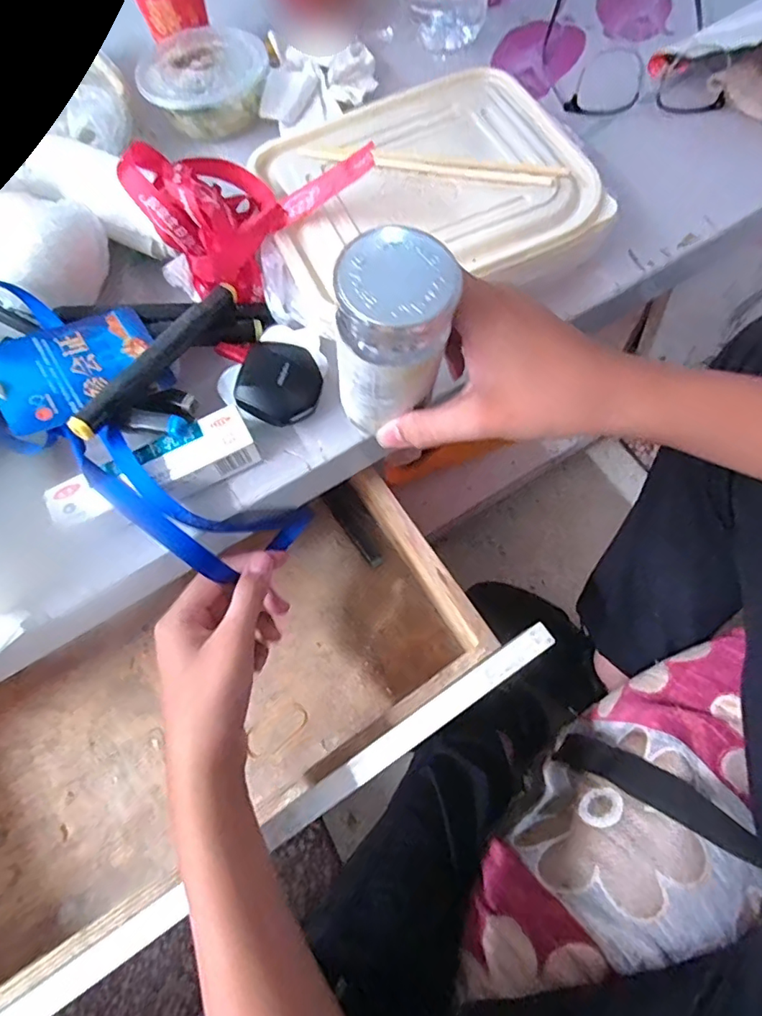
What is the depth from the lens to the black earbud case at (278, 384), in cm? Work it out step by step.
Edges: (235, 384), (323, 384)
Real span across the view ≈ 5.8 cm
Span in pixels = 323 - 235 = 88 px
Focal length ≈ 530 px
Distance from the camera = focal length * real span / span in pixels = 530 * 5.8 / 88 = 34.9 cm
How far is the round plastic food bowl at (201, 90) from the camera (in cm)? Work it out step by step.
Edges: (135, 70), (269, 70)
Real span across the view ≈ 12.0 cm
Span in pixels = 269 - 135 = 134 px
Distance from the camera = focal length * real span / span in pixels = 530 * 12.0 / 134 = 47.5 cm
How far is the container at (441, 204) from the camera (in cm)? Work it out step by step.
Edges: (283, 255), (583, 151)
Real span across the view ≈ 23.9 cm
Span in pixels = sqrt((583 - 283)^2 + (255 - 151)^2) = 318 px
Distance from the camera = focal length * real span / span in pixels = 530 * 23.9 / 318 = 39.8 cm
